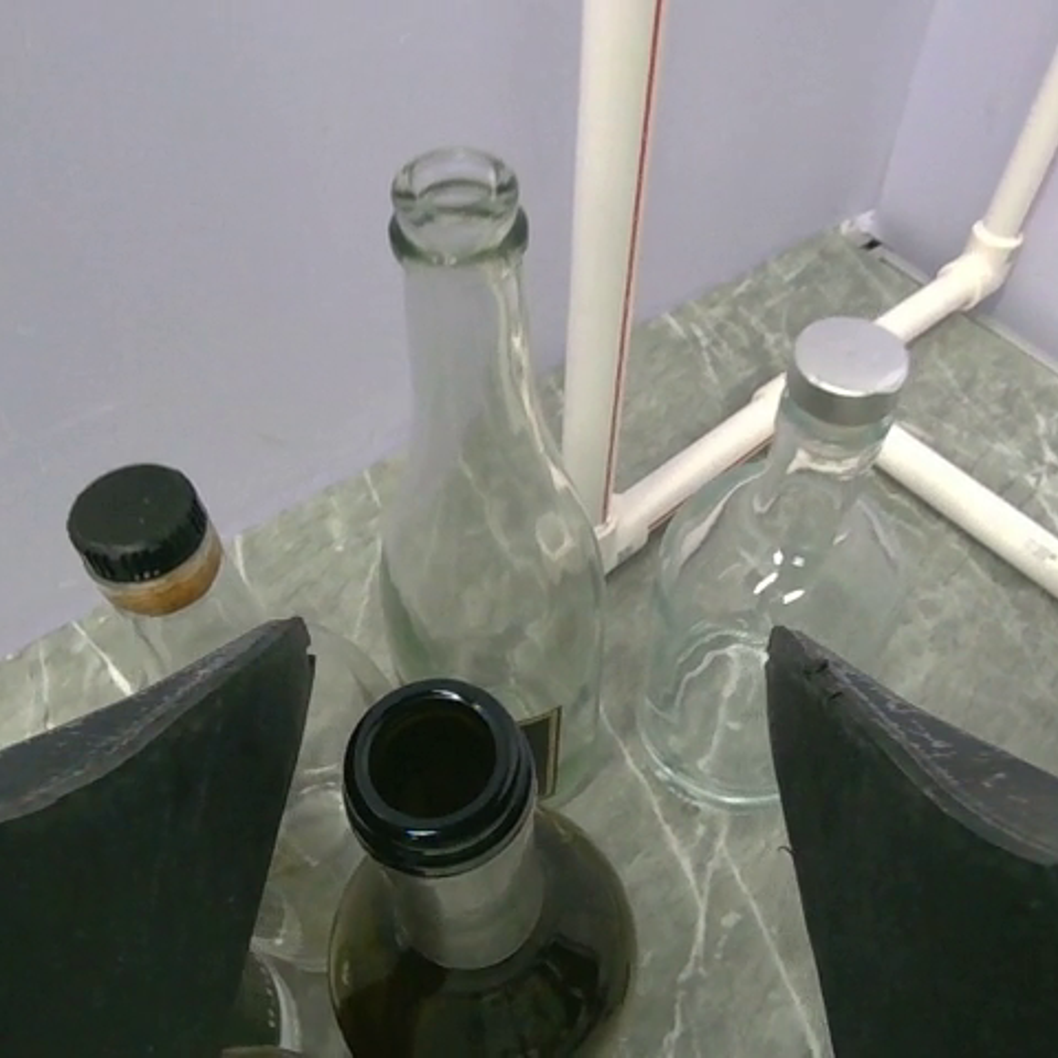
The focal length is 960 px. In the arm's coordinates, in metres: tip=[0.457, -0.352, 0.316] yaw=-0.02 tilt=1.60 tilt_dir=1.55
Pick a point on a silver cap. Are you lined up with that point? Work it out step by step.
Silver cap: at (847, 375)
Spot straight below the gripper: (540, 851)
Gap right in the image: about 0.081 m
Gap up in the image: about 0.122 m
Image right, in the arm's axes = (cos(yaw), sin(yaw)) = (cos(-0.02), sin(-0.02)) = (1.000, -0.020)
Image up, in the arm's axes = (-sin(yaw), cos(yaw)) = (0.020, 1.000)
Move = gap right * image right + gap up * image up = 0.081 * (1.000, -0.020) + 0.122 * (0.020, 1.000) = (0.083, 0.120) m
Target = tip + move = (0.457, -0.352) + (0.083, 0.120) = (0.540, -0.232) m
Length of the move = sqrt(0.083^2 + 0.120^2) = 0.146 m
Lined up (within 0.02 m)? 0.146 >= 0.02, so no
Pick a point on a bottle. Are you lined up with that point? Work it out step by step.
Bottle: at (483, 942)
Spot straight below the gripper: (540, 851)
Gap right in the image: about -0.009 m
Gap up in the image: about -0.027 m
Image right, in the arm's axes = (cos(yaw), sin(yaw)) = (cos(-0.02), sin(-0.02)) = (1.000, -0.020)
Image up, in the arm's axes = (-sin(yaw), cos(yaw)) = (0.020, 1.000)
Move = gap right * image right + gap up * image up = -0.009 * (1.000, -0.020) + (-0.027) * (0.020, 1.000) = (-0.010, -0.027) m
Target = tip + move = (0.457, -0.352) + (-0.010, -0.027) = (0.447, -0.379) m
Length of the move = sqrt((-0.010)^2 + (-0.027)^2) = 0.029 m
Lined up (within 0.02 m)? 0.029 >= 0.02, so no
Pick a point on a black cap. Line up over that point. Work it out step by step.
Black cap: at (139, 516)
Spot straight below the gripper: (540, 851)
Gap right in the image: about -0.091 m
Gap up in the image: about 0.056 m
Image right, in the arm's axes = (cos(yaw), sin(yaw)) = (cos(-0.02), sin(-0.02)) = (1.000, -0.020)
Image up, in the arm's axes = (-sin(yaw), cos(yaw)) = (0.020, 1.000)
Move = gap right * image right + gap up * image up = -0.091 * (1.000, -0.020) + 0.056 * (0.020, 1.000) = (-0.090, 0.058) m
Target = tip + move = (0.457, -0.352) + (-0.090, 0.058) = (0.367, -0.294) m
Length of the move = sqrt((-0.090)^2 + 0.058^2) = 0.107 m
Lined up to begin with (within 0.02 m)? 0.107 >= 0.02, so no
